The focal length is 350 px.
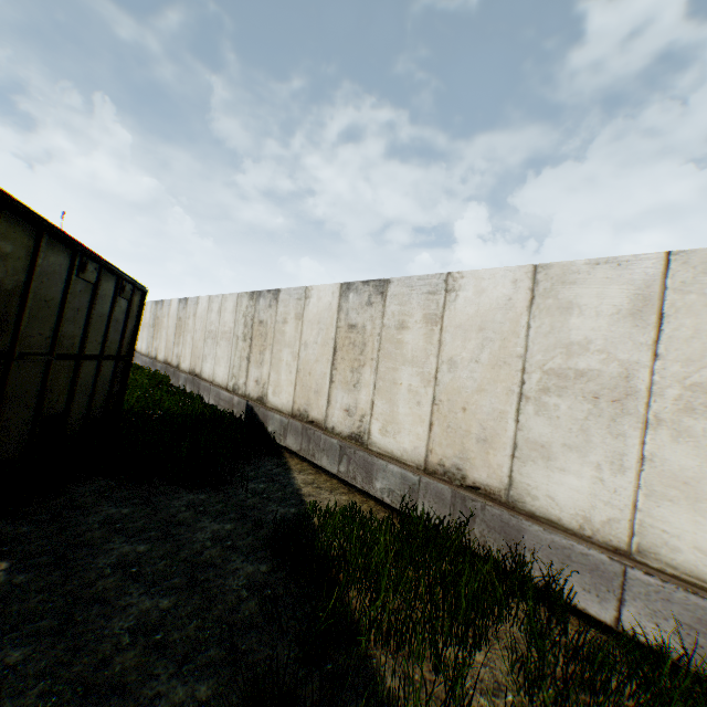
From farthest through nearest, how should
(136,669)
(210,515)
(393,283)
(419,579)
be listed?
(393,283), (210,515), (419,579), (136,669)

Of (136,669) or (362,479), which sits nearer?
(136,669)

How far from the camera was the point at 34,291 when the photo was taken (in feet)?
14.0

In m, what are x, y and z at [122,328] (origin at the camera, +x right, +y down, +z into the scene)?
(-4.85, -0.52, 7.40)

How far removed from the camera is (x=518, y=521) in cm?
412

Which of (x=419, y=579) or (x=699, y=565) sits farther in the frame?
(x=419, y=579)

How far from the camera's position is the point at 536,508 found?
4023 mm

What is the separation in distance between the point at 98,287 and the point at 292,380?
13.0 feet

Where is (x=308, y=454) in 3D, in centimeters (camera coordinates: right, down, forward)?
(-92, 208, 727)

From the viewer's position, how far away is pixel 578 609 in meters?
3.74

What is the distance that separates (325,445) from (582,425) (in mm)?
4450

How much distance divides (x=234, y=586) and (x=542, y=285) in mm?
4703

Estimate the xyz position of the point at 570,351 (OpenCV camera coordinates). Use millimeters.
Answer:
(2393, -18, 3896)

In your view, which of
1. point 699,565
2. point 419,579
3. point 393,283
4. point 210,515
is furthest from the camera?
point 393,283

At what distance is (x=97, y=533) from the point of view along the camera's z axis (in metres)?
4.19

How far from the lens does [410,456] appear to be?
5.40 m

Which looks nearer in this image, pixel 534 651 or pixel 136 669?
pixel 136 669

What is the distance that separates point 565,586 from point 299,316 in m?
6.40

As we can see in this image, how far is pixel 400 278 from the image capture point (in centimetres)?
584

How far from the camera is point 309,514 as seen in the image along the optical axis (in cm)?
504

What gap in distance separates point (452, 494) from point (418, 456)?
73cm

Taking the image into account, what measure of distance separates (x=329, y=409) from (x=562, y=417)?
4136 mm

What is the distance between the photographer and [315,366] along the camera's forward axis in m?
7.41
